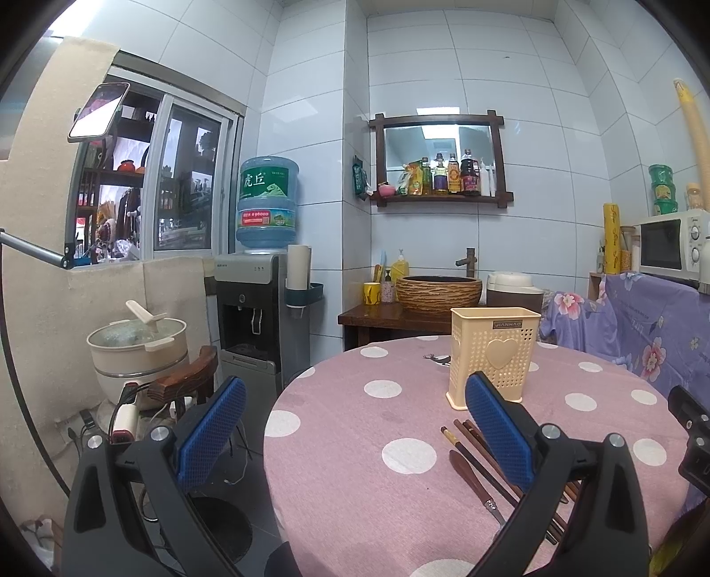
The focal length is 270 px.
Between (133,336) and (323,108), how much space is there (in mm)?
1234

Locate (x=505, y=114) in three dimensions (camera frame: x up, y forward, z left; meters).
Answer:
(1.058, 1.125, -0.865)

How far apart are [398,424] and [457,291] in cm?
74.5

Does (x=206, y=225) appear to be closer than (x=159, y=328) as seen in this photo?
No

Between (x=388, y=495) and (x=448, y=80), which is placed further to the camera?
(x=448, y=80)

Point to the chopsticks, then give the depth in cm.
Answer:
(477,457), 27.0 cm

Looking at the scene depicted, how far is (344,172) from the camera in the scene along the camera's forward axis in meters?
1.12

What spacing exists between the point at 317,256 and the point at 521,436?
117.6cm

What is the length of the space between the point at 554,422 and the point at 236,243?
1301 mm

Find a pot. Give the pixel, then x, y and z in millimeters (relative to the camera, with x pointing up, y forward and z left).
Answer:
(138,346), at (-104, 431, 458)

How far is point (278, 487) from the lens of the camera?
235 mm

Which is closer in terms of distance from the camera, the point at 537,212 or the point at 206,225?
the point at 206,225

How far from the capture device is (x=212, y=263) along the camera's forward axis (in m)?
1.04

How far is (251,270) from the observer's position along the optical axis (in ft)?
3.19

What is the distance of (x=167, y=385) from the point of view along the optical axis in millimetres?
397

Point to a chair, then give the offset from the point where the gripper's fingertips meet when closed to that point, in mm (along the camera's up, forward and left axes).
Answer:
(187, 382), offset (-131, 310, 330)

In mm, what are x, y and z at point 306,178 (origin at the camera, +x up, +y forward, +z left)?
(551, 1163, 228)

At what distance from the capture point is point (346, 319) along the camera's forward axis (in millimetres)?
1116

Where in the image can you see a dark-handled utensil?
[471, 482]

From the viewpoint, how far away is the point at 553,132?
3.392 ft

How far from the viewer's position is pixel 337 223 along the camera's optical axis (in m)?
1.14
